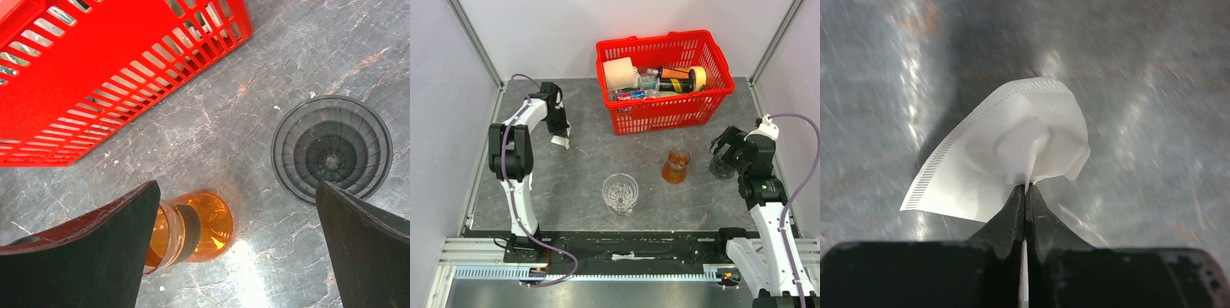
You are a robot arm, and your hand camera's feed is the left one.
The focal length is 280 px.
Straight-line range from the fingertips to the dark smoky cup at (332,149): 19.7 cm.
